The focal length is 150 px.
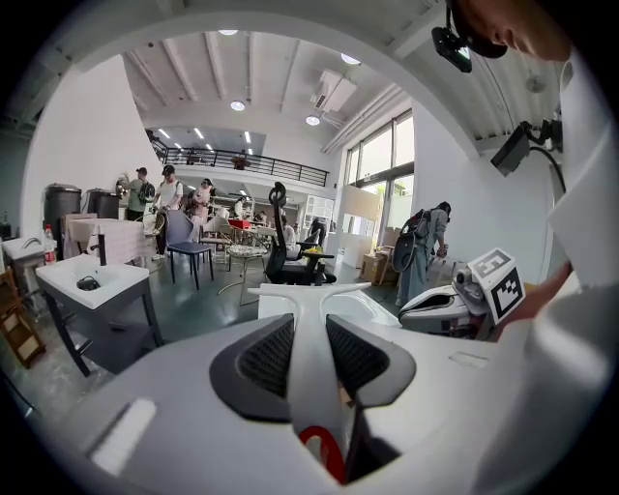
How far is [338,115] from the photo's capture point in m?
4.597

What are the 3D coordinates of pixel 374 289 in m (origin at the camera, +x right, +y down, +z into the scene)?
(1.121, 0.740, 2.296)

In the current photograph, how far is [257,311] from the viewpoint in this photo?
1.250 meters

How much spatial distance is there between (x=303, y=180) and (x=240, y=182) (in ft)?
9.066

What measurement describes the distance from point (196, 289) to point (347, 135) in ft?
21.913

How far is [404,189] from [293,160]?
4890mm

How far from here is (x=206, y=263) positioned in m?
2.148

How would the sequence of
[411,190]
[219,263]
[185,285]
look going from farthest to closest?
[411,190]
[219,263]
[185,285]

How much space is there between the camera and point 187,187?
560.9 cm

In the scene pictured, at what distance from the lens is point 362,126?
4071mm

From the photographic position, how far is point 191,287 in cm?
134.2

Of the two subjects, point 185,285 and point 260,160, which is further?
point 260,160

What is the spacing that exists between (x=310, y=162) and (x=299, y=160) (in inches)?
21.76

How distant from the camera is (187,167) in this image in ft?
15.186

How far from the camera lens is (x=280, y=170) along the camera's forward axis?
232.62 inches

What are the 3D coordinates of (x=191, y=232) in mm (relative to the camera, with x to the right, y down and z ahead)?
(-1531, -179, 1611)

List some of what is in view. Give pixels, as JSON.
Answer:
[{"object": "white handle", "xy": [311, 328]}]

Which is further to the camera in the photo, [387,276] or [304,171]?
[304,171]
